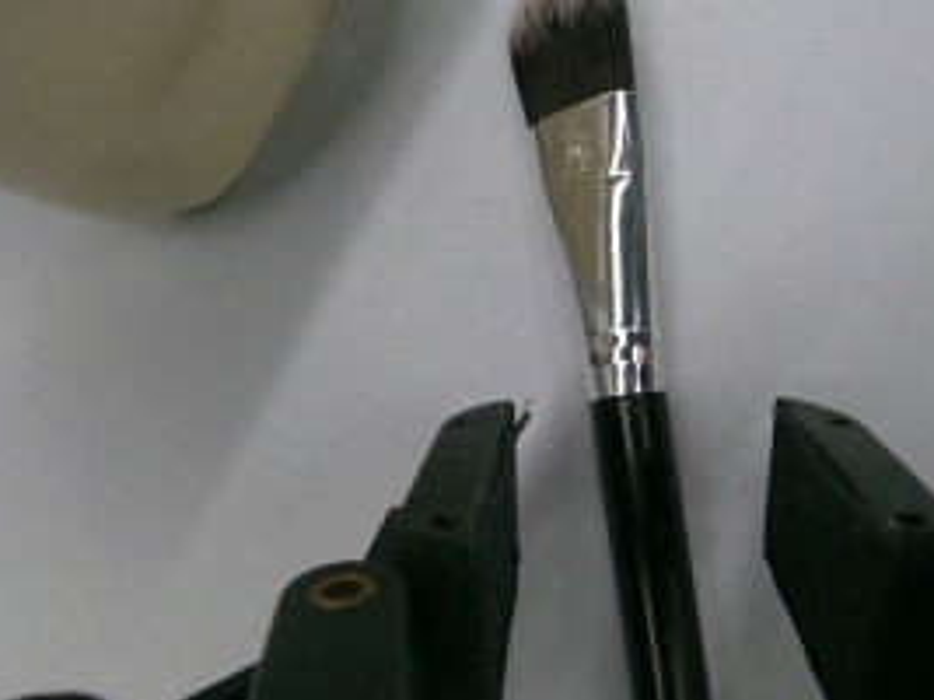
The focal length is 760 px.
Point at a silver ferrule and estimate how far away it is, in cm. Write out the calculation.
Location: (589, 145)
Edge pixels: (584, 104), (625, 395)
Size in pixels = sqrt((625 - 584)^2 + (395 - 104)^2) = 294 px
Actual size ≈ 4.5 cm
Depth = focal length * actual size / size in pixels = 760 * 4.5 / 294 = 11.6 cm
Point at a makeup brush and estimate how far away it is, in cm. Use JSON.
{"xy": [596, 194], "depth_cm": 11.6}
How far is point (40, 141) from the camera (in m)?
0.092
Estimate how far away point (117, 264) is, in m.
0.133
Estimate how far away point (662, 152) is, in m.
0.121
